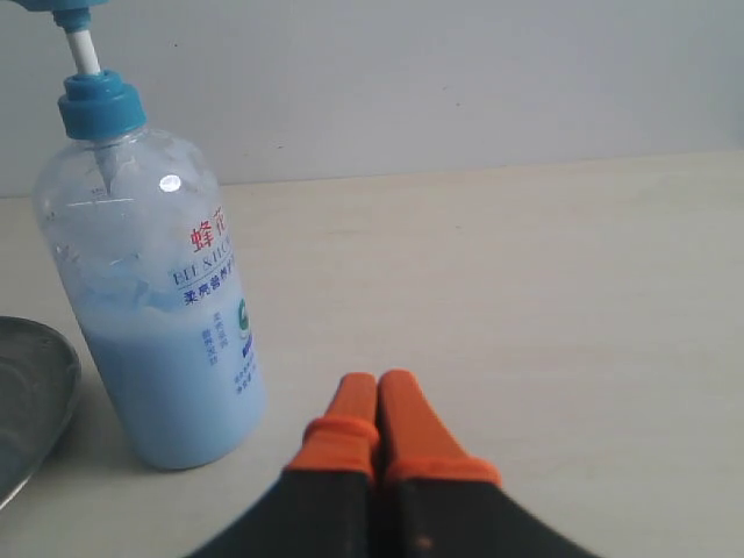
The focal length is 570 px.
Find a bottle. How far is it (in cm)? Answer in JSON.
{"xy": [133, 215], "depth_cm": 26.5}
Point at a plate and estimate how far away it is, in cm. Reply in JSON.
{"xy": [40, 365], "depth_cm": 43.4}
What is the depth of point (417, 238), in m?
0.56
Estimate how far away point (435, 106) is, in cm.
65.1
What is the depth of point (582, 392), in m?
0.38
